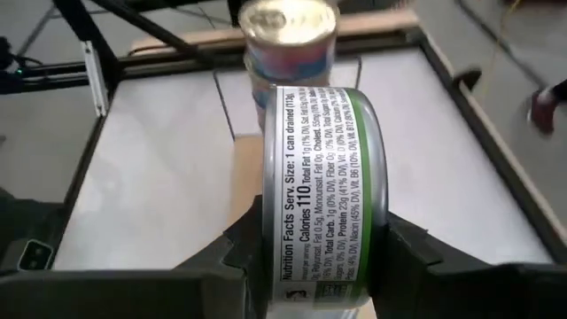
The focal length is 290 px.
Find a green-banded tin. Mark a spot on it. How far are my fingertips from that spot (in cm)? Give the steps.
Where the fingertips would meet: at (314, 209), depth ~ 10.9 cm
Green-banded tin: at (325, 180), depth ~ 7.7 cm
Ahead = object depth - fingertip depth = 7.7 - 10.9 = -3.2 cm
Right of the fingertips ~ 0.0 cm
Down from the fingertips ~ -1.3 cm
Distance = sqrt(ahead**2 + right**2 + down**2) = sqrt((-3.2)**2 + 0.0**2 + (-1.3)**2) = 3.5 cm
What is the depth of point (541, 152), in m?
1.52
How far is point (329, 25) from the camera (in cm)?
23.9
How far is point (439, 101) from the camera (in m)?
0.58
